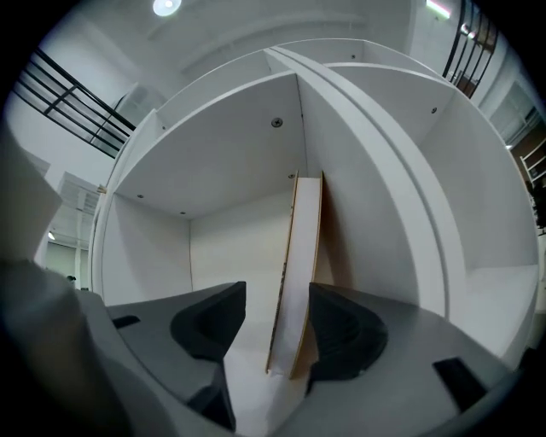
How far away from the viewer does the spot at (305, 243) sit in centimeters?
12.5 centimetres
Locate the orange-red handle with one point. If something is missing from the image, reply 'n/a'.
n/a
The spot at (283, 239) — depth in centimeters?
29.1 centimetres
